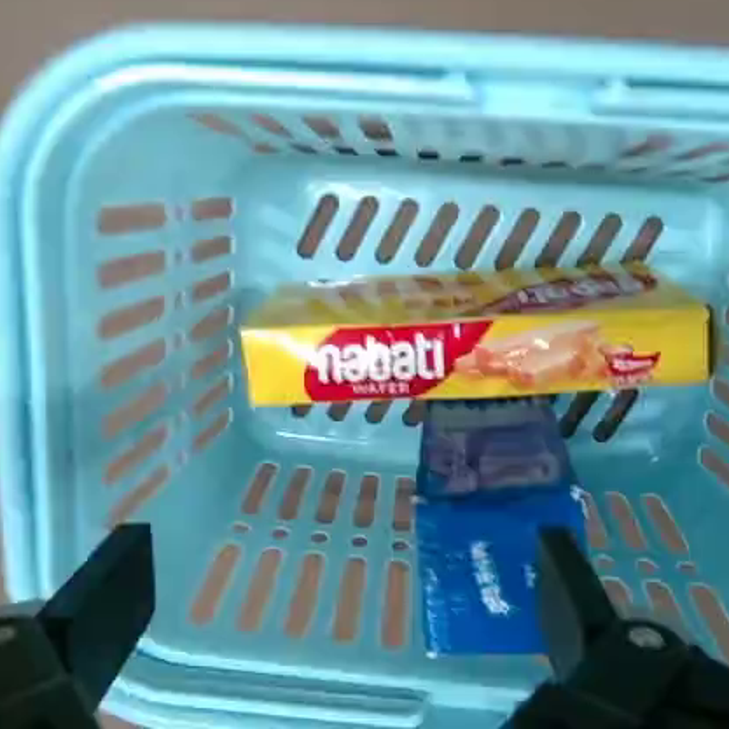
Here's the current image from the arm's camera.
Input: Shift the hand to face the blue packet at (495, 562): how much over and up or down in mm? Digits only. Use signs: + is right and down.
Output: 43, 35
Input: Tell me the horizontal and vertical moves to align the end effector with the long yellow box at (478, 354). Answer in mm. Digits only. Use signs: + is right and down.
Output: 46, -19
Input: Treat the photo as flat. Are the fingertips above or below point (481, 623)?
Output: above
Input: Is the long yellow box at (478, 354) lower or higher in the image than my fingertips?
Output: higher
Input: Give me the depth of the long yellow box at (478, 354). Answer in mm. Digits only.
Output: 287
